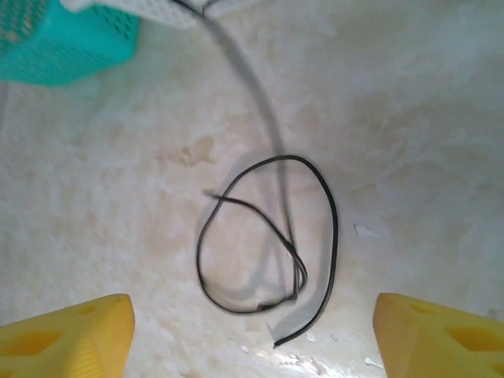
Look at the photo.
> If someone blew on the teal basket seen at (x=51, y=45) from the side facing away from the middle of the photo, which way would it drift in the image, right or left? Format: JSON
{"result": "right"}
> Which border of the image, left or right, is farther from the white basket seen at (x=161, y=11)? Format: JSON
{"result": "right"}
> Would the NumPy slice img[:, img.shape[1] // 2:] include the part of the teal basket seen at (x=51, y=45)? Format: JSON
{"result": "no"}
